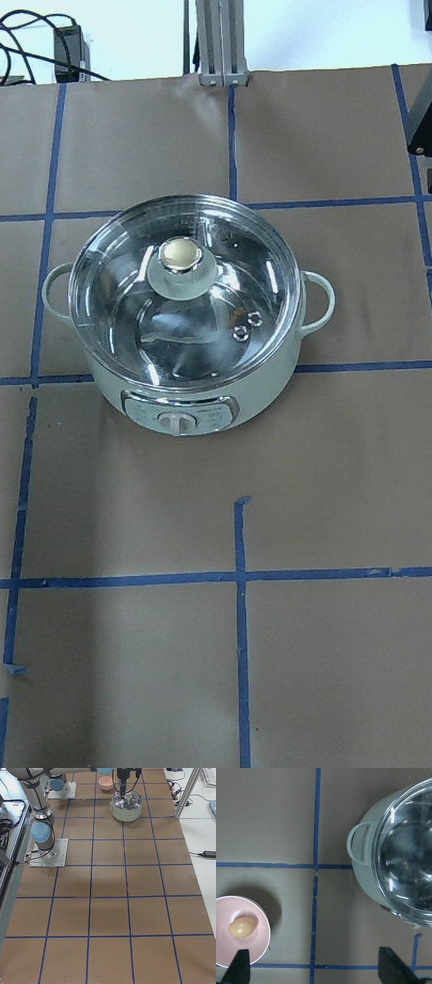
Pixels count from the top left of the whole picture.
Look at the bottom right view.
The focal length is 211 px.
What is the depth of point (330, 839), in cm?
46.0
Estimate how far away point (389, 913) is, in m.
0.481
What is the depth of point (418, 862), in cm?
42.9
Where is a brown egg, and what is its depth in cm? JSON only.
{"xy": [242, 928], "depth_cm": 44.6}
